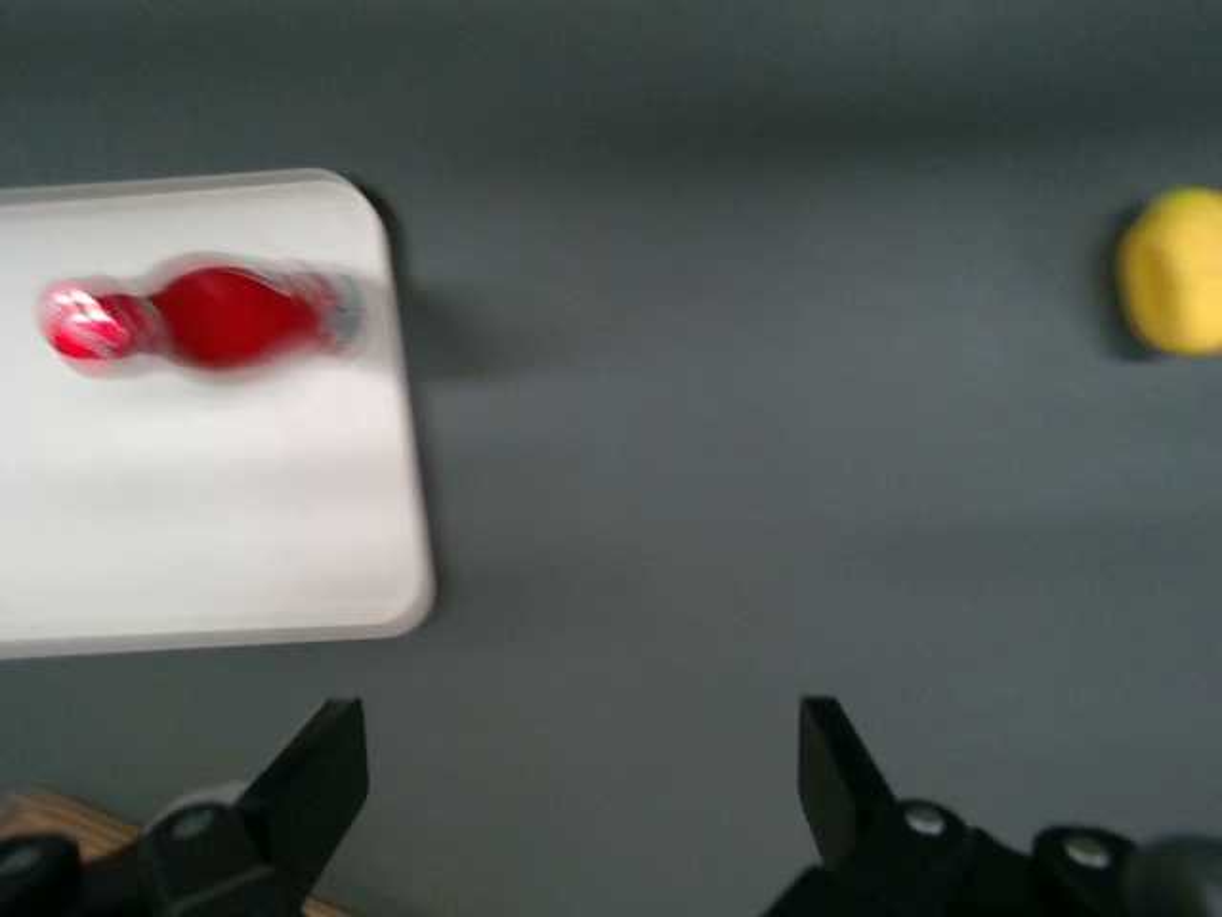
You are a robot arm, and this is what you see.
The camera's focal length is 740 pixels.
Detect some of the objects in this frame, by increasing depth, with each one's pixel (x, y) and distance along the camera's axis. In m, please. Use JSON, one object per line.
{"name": "red wrapped candy", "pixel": [214, 316], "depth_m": 0.302}
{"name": "yellow object", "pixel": [1169, 262], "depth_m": 0.354}
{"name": "white tray", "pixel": [159, 507], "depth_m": 0.438}

